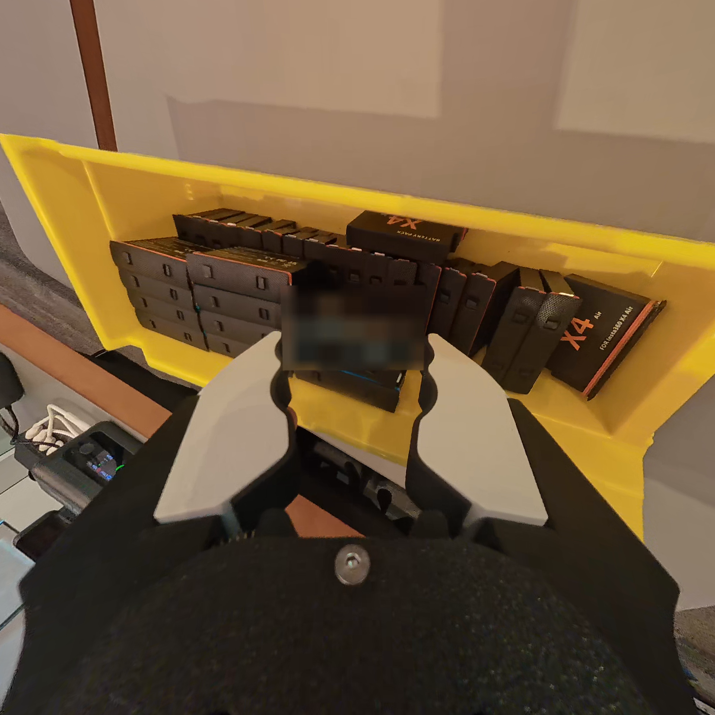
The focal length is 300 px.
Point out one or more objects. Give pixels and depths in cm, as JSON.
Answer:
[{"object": "yellow bin", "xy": [116, 201], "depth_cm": 15.9}, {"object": "blue-edged battery", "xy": [356, 383], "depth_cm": 14.8}, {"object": "charger", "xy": [89, 460], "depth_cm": 25.0}]

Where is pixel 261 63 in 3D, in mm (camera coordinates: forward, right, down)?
(162, -52, -159)

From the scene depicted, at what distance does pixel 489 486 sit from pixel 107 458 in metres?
0.31

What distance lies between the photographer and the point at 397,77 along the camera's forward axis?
145 millimetres

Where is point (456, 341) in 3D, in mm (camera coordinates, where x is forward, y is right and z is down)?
(162, 53, -9)

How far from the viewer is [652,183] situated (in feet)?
0.43

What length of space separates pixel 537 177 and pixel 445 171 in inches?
1.73

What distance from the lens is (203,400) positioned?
0.285 ft

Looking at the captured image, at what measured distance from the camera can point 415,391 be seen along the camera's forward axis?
16.4cm

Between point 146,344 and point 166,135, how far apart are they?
14.7cm

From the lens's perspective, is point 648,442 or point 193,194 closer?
point 648,442

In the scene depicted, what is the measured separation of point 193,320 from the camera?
0.17 meters

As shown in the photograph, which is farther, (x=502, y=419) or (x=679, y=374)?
(x=679, y=374)

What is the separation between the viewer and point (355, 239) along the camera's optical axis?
15.1 cm

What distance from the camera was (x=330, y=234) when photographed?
186mm

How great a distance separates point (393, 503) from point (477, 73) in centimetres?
117.4

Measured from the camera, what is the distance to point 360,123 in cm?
16.0

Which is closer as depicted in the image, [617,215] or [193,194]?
[617,215]
